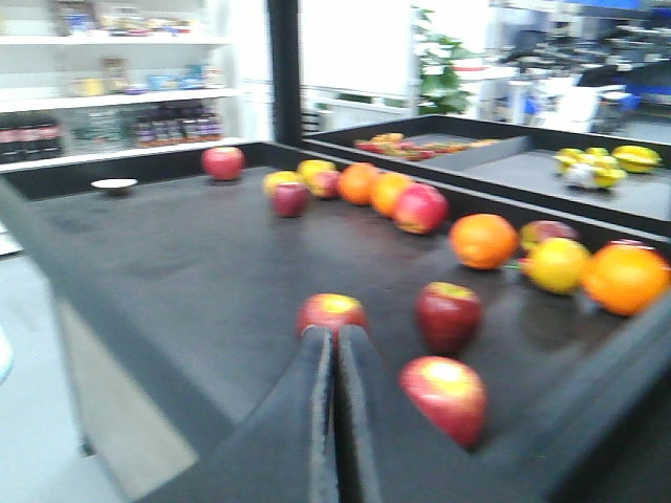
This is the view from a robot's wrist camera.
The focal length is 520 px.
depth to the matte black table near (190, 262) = 33.8 inches
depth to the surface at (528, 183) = 52.7 inches
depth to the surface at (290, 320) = 27.1 inches
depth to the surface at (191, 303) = 28.7 inches
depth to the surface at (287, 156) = 56.8 inches
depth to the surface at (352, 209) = 45.2 inches
